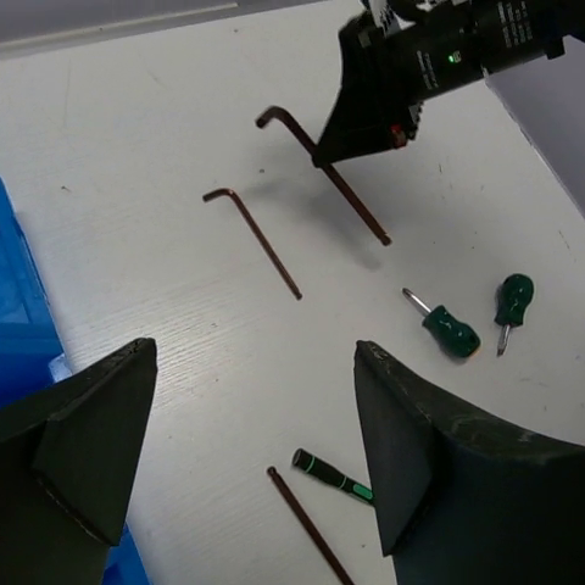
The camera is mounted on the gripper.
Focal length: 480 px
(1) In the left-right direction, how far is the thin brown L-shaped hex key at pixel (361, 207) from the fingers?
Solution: 9.8 centimetres to the right
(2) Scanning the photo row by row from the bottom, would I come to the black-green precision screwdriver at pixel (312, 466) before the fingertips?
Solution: Yes
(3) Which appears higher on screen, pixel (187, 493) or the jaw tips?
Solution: The jaw tips
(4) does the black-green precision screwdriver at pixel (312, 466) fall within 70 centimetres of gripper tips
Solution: Yes
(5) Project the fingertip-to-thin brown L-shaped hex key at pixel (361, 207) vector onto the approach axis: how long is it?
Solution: 30.5 centimetres
